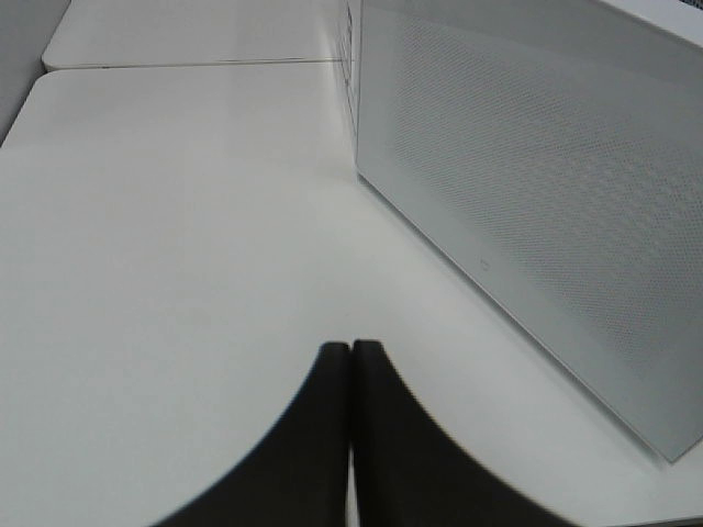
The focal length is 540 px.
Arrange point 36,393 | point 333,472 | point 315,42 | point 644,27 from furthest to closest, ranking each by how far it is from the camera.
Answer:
point 315,42
point 36,393
point 644,27
point 333,472

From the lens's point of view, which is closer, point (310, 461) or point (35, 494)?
point (310, 461)

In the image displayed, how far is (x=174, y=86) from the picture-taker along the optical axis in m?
0.65

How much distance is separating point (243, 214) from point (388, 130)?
0.504 ft

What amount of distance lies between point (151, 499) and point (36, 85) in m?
0.53

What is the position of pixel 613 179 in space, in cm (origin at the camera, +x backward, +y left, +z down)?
(-29.4, -14.2, -3.2)

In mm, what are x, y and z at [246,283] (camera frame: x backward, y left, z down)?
(-444, 84, 36)

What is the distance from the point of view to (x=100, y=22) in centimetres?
75.3

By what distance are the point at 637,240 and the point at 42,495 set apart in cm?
37.8

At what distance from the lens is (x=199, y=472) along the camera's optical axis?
34.1cm

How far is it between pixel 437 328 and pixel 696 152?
0.711ft

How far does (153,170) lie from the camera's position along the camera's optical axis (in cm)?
54.1

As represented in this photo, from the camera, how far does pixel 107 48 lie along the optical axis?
27.73 inches

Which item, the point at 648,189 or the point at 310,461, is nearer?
the point at 310,461

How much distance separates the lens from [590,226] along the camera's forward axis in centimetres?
32.0

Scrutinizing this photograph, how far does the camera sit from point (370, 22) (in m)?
0.42

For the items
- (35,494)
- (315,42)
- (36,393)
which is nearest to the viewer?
(35,494)

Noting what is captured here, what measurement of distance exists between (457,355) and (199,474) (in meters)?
0.19

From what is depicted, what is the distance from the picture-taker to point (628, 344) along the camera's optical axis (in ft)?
1.09

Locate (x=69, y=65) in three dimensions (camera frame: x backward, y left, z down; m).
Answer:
(-0.677, 0.346, -0.216)

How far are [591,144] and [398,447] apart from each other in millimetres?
266

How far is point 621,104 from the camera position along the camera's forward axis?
10.78 inches

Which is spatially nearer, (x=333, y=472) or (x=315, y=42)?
(x=333, y=472)
